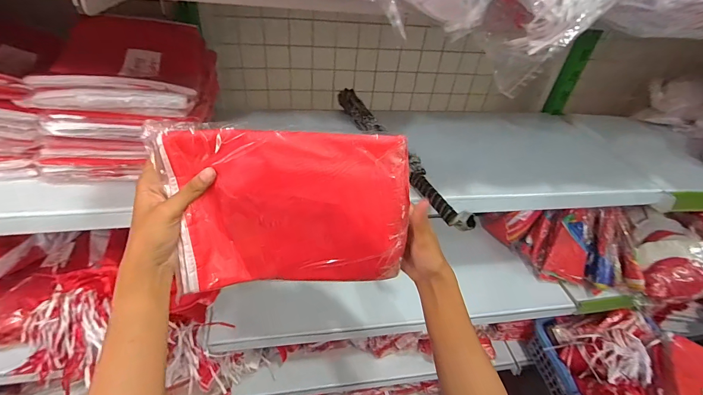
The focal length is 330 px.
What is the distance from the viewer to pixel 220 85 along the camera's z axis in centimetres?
73.5

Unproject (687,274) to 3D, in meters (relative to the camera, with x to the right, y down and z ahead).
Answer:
(0.775, 0.178, 0.771)

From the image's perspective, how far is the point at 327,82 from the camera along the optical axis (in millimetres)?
778

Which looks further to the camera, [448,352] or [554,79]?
[554,79]

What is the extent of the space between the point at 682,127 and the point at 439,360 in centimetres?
92.7

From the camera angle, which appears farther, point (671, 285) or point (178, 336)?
point (671, 285)

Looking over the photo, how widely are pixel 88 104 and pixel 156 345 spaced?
320mm

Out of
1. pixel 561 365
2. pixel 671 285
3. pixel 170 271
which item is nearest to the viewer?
pixel 170 271

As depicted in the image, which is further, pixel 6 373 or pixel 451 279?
pixel 6 373

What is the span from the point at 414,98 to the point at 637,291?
70.4 centimetres

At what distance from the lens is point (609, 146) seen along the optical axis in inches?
28.83

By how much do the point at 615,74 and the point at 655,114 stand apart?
0.535 feet

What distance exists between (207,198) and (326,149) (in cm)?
13.7

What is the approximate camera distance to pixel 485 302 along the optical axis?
91.8 centimetres

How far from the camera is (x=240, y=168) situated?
1.108 ft

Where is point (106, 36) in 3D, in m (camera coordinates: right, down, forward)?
(-0.401, -0.263, 0.546)

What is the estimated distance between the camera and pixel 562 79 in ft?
2.706

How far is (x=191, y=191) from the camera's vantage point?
0.337 meters

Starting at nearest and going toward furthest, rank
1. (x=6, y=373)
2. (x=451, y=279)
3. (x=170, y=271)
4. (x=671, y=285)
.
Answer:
(x=170, y=271) < (x=451, y=279) < (x=6, y=373) < (x=671, y=285)

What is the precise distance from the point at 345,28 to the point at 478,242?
2.125 feet

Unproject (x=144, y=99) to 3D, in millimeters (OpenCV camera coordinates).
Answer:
(-277, -131, 448)

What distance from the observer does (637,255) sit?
80.3 cm

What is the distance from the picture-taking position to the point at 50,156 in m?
0.470
